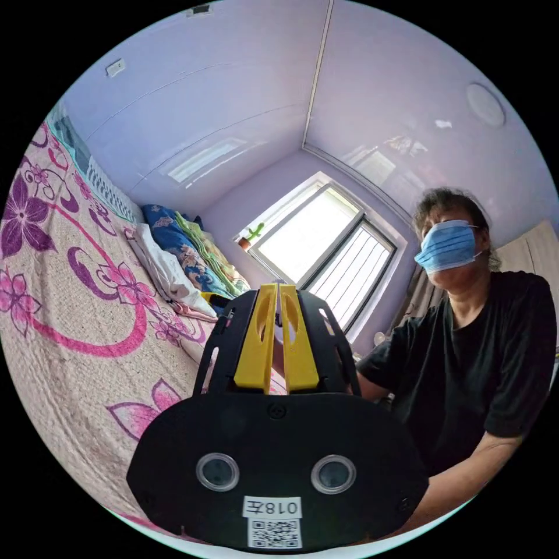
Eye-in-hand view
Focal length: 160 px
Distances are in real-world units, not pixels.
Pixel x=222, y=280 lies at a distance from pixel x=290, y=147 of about 2.6 metres.
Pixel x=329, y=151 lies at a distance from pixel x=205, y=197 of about 2.2 metres.
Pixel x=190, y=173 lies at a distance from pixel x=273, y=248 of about 1.4 metres.
